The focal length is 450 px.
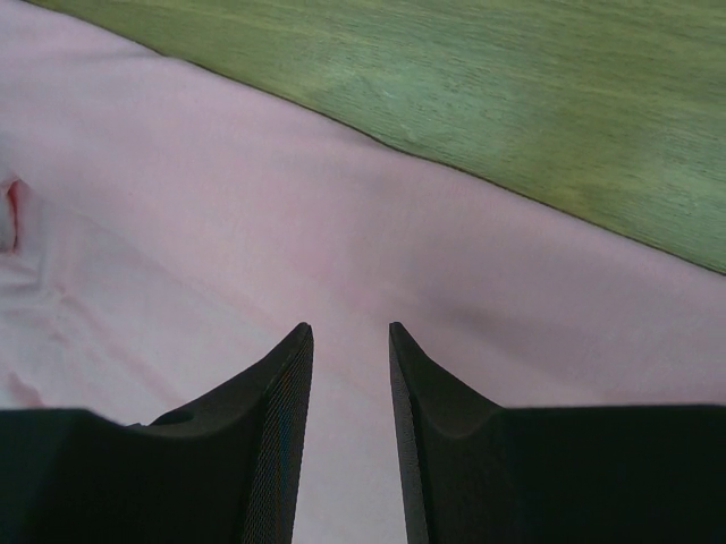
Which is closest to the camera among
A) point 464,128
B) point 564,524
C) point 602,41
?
point 564,524

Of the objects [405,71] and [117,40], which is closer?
[405,71]

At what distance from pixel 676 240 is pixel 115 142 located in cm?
24.9

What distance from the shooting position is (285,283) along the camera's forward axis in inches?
8.16

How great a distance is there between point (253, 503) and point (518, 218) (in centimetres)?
12.4

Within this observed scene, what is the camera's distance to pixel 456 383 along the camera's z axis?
0.312 feet

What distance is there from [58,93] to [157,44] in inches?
3.06

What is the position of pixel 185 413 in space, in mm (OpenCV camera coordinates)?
(-32, 24, 78)

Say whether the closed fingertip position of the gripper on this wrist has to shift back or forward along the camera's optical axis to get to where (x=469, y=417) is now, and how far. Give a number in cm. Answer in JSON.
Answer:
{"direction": "back", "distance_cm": 7.4}

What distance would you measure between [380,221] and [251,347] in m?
0.099

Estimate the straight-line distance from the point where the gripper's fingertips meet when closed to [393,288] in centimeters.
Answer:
4.2

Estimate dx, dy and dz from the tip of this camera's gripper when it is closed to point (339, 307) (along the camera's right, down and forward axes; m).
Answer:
(-0.006, -0.005, 0.049)

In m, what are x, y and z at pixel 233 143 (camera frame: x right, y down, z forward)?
(-0.059, -0.058, 0.198)

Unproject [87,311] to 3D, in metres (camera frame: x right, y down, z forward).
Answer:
(-0.175, 0.023, 0.280)

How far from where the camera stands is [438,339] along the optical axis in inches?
7.16

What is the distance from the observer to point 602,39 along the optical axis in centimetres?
13.2

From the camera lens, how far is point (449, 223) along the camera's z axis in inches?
6.57

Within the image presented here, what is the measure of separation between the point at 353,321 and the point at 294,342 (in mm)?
73

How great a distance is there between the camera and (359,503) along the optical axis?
0.226 m

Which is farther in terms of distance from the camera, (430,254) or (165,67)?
(165,67)

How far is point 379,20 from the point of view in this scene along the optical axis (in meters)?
0.158

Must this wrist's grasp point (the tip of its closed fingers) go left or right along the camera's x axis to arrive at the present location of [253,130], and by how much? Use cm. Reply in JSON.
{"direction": "left", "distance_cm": 4.3}

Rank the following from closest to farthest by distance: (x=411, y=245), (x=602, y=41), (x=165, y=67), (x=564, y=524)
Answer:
(x=564, y=524) → (x=602, y=41) → (x=411, y=245) → (x=165, y=67)

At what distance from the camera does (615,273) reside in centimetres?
14.7

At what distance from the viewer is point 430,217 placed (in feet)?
0.555

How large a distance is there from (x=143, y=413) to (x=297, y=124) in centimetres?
21.7

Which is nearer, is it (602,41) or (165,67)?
(602,41)
